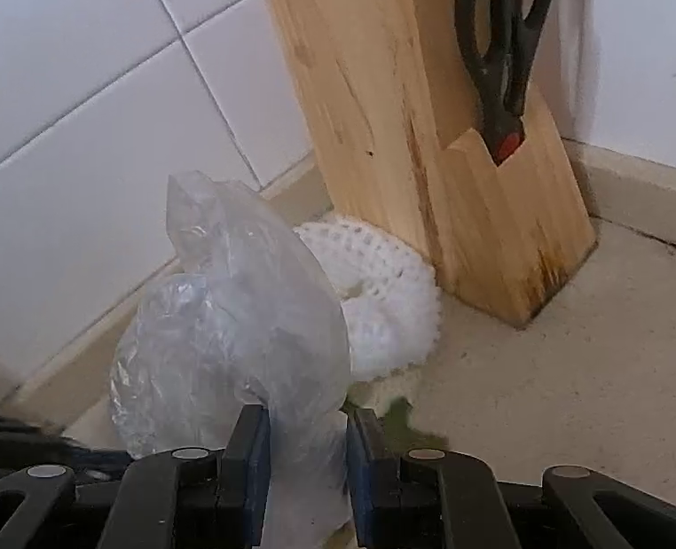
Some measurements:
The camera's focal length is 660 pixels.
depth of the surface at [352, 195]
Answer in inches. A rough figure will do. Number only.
16

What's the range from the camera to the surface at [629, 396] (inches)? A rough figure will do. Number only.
11

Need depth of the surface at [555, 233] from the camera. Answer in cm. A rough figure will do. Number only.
34

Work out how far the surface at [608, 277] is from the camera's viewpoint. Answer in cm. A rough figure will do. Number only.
35

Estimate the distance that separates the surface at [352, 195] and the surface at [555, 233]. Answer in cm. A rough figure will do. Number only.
12

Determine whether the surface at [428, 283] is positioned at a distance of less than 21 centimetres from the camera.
no

